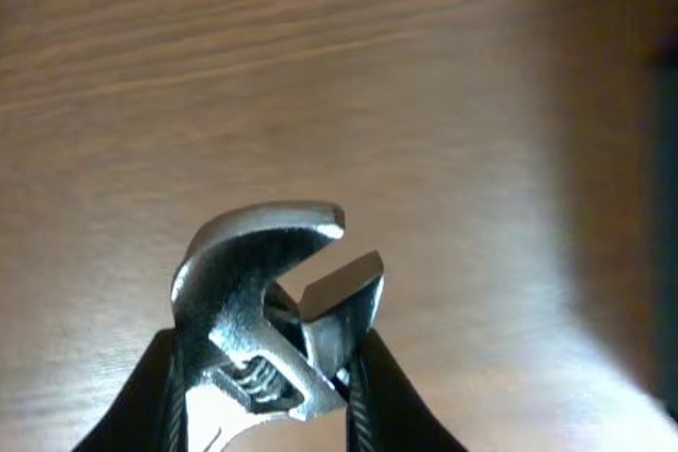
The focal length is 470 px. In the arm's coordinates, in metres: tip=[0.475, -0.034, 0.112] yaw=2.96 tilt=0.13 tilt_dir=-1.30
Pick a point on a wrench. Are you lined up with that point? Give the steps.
Wrench: at (254, 262)
Where the gripper would land: (273, 358)
Offset right in the picture ≈ -0.004 m
Offset up in the picture ≈ 0.022 m
Picture right, in the arm's axes = (cos(yaw), sin(yaw)) = (cos(2.96), sin(2.96)) = (-0.984, 0.181)
Picture up, in the arm's axes = (-sin(yaw), cos(yaw)) = (-0.181, -0.984)
Move = offset right × picture right + offset up × picture up = -0.004 × (-0.984, 0.181) + 0.022 × (-0.181, -0.984) = (0.000, -0.022) m
New position = tip + move = (0.475, -0.034) + (0.000, -0.022) = (0.475, -0.056) m
Length of the move = √(0.000² + (-0.022)²) = 0.022 m
Lined up (within 0.02 m)? 0.022 ≥ 0.02, so no
